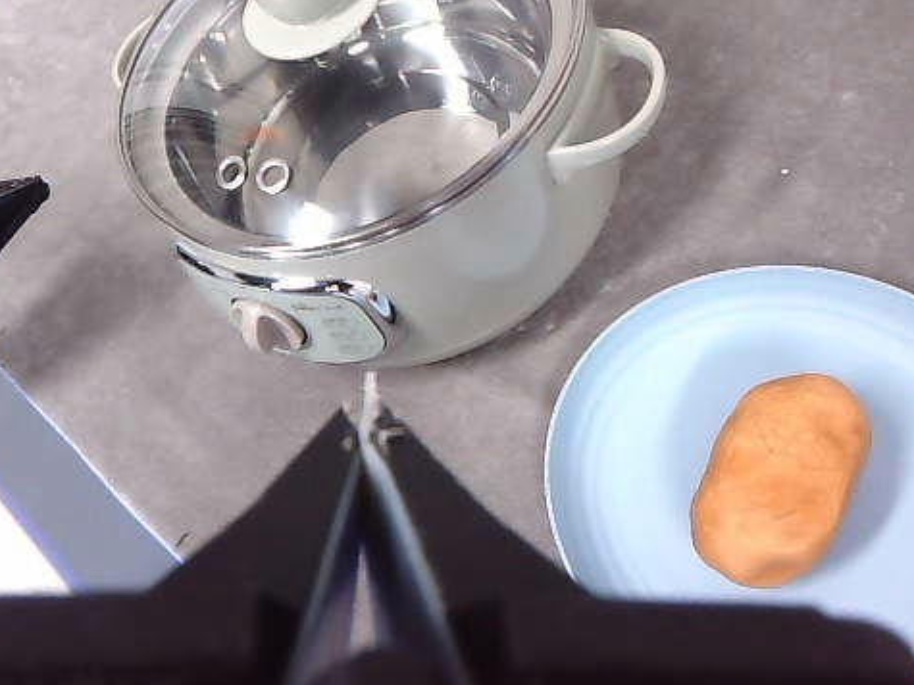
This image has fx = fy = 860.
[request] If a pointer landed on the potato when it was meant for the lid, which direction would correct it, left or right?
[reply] left
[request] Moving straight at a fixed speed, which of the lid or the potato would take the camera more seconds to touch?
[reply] the lid
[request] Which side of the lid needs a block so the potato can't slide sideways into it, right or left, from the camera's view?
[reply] right
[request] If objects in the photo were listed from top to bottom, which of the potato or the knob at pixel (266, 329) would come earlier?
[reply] the knob
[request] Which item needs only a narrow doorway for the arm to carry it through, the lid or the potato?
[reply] the potato
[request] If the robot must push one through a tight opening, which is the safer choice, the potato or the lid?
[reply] the potato
